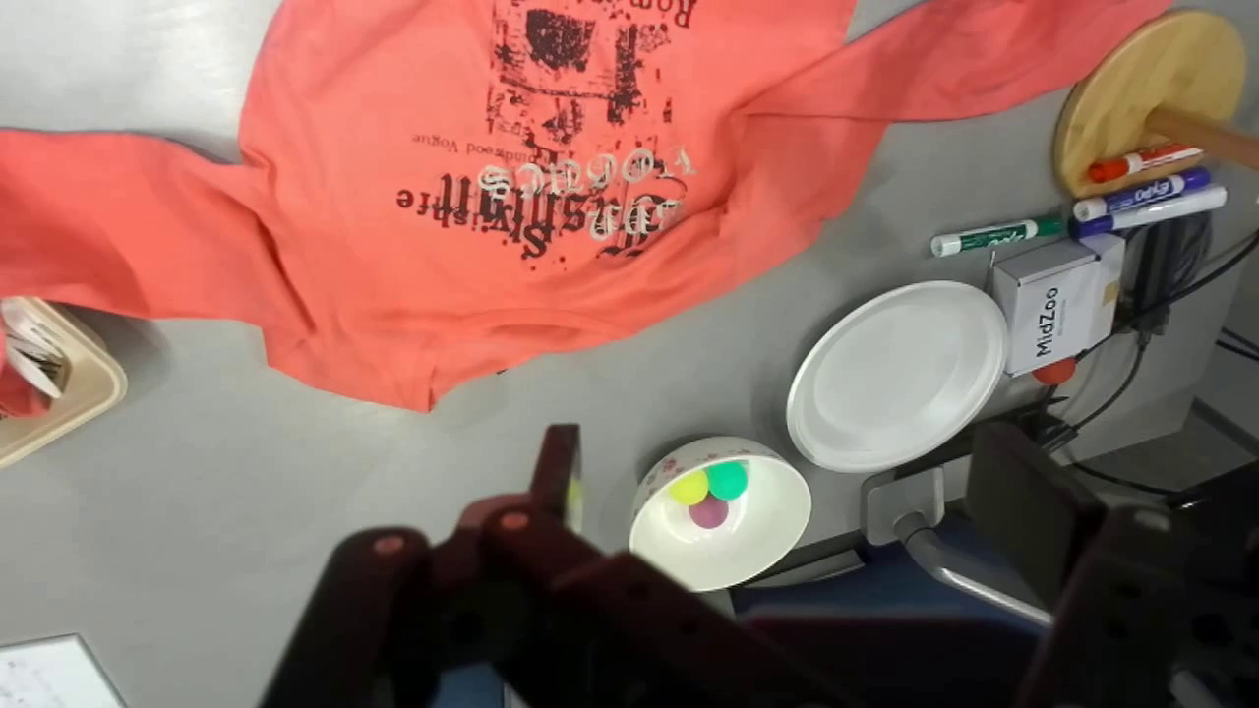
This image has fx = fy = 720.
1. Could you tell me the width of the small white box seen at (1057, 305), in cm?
11.5
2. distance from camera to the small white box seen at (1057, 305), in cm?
66.9
